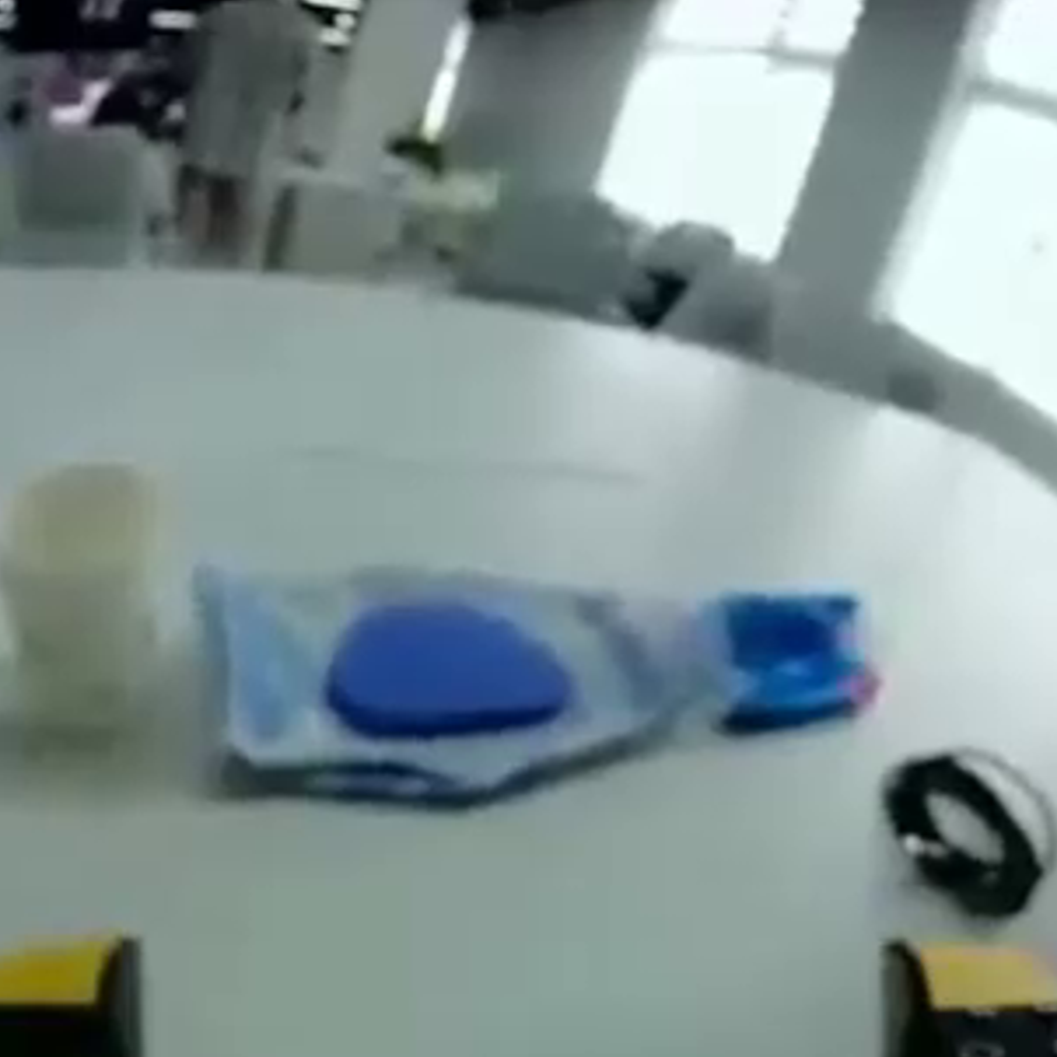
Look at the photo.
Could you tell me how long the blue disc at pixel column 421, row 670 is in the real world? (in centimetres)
That's around 11 centimeters.

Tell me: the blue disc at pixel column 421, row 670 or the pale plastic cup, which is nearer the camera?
Looks like the pale plastic cup.

